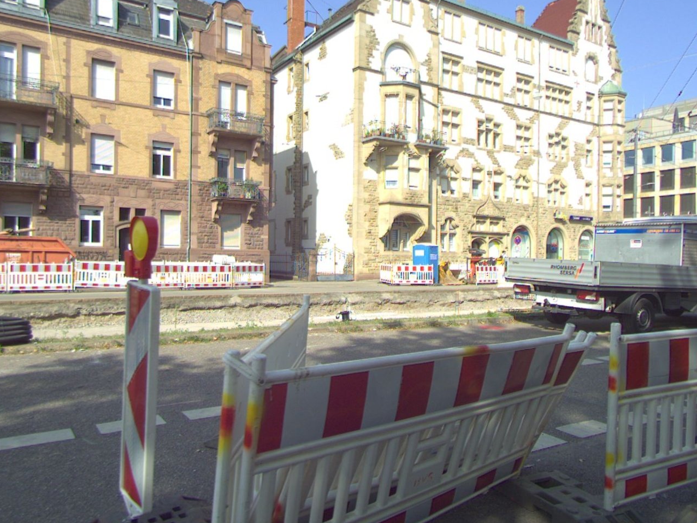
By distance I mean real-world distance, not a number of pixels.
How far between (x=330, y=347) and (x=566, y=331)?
16.1 feet

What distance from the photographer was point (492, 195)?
41.3 m

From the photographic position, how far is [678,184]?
3280 inches

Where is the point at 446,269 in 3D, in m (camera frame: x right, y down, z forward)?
(5.53, 0.41, 31.12)

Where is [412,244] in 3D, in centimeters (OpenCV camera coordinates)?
(346, -89, 3009)

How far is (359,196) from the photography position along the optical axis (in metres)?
33.4

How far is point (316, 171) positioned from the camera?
36846mm

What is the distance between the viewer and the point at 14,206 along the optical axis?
23040mm

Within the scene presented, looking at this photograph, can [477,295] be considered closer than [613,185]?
Yes

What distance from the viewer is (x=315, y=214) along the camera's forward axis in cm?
3697

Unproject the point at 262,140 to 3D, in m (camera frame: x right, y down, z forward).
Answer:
(-4.83, -6.47, 29.69)

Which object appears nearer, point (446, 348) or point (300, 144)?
point (446, 348)

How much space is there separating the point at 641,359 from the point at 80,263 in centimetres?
2027

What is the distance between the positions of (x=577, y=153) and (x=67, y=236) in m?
40.1

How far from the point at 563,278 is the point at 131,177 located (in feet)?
71.8

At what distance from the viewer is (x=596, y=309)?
36.5 feet

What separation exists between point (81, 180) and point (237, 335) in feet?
66.0

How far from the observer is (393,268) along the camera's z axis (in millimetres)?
31228

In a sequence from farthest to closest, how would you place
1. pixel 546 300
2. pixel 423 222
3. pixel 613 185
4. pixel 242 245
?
pixel 613 185, pixel 423 222, pixel 242 245, pixel 546 300

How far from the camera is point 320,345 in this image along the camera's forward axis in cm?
770

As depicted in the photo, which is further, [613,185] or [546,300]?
[613,185]

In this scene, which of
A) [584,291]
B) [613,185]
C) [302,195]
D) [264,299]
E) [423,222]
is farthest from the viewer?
[613,185]

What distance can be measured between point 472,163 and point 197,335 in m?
34.5
